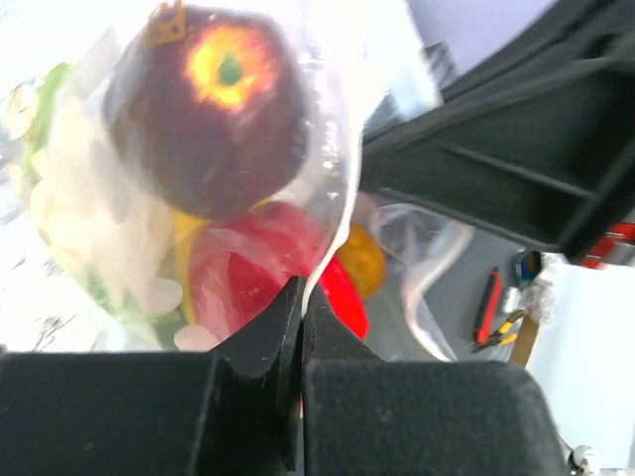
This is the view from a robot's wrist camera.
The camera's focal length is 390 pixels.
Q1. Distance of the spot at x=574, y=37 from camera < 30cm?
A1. yep

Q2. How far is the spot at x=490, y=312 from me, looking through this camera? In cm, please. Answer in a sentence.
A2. The distance from the camera to the spot at x=490, y=312 is 71.4cm.

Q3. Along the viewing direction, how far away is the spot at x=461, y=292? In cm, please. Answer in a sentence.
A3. From where the picture was taken, the spot at x=461, y=292 is about 67.2cm away.

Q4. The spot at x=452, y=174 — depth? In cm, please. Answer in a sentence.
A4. The spot at x=452, y=174 is at a depth of 13.3cm.

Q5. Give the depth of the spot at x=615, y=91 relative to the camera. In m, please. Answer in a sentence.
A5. The z-distance from the camera to the spot at x=615, y=91 is 0.114m.

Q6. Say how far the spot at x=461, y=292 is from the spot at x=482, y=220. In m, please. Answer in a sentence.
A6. Measured point to point, the spot at x=461, y=292 and the spot at x=482, y=220 are 0.572m apart.

